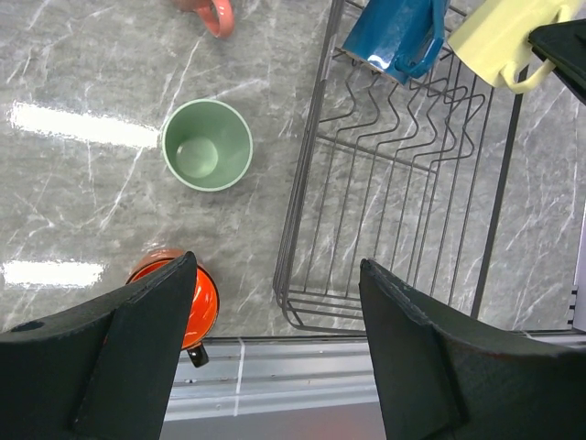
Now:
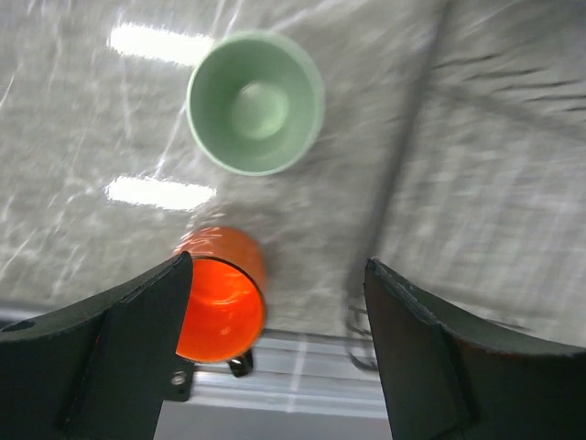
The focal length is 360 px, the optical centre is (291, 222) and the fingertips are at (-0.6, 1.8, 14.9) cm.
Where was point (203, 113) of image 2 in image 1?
[169, 152]
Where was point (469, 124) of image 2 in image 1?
[344, 164]
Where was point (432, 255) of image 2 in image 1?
[334, 260]
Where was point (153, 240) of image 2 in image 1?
[109, 265]
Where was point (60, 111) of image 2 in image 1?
[29, 158]
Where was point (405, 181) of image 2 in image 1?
[308, 206]
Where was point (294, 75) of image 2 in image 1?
[232, 127]
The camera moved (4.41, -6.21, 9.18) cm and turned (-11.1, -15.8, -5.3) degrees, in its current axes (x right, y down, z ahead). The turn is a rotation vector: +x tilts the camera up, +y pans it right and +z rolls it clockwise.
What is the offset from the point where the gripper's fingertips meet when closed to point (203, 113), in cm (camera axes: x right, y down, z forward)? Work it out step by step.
In image 1: (169, 152)
Lens distortion: small
Without the rotation = (169, 152) rotated by (11.1, 15.8, 5.3) degrees = (279, 74)
Disparity in x = 279 - 203 = 76 px
Pixels from centre = 279 - 291 = -12 px
Depth = (focal length * move right - pixels from centre * move ahead) / disparity = (360 * 4.41 - (-12) * 9.18) / 76 = (1587.6 - (-110.16)) / 76 = 1697.76 / 76 = 22.3 cm
Right of the camera = (x - centre x) * depth / focal length = (203 - 291) * 22.3 / 360 = -5.5 cm
Down from the camera = (y - centre y) * depth / focal length = (113 - 222) * 22.3 / 360 = -6.8 cm
Offset = (right, down, depth) - fingertips = (-5.5, -6.8, 22.3) - (-0.6, 1.8, 14.9) = (-4.9, -8.6, 7.4) cm
Between the fingers? no
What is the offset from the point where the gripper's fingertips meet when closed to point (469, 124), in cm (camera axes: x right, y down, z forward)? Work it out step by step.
In image 1: (344, 164)
Lens distortion: small
Without the rotation = (344, 164) rotated by (11.1, 15.8, 5.3) degrees = (469, 91)
Disparity in y = 91 - 124 = -33 px
Pixels from centre = 91 - 222 = -131 px
Depth = (focal length * move down - pixels from centre * move ahead) / disparity = (360 * (-6.21) - (-131) * 9.18) / (-33) = (-2235.6 - (-1202.58)) / (-33) = -1033.02 / (-33) = 31.3 cm
Right of the camera ≈ 15.6 cm
Down from the camera ≈ -8.6 cm
Offset = (right, down, depth) - fingertips = (15.6, -8.6, 31.3) - (-0.6, 1.8, 14.9) = (16.2, -10.4, 16.4) cm
Between the fingers? no
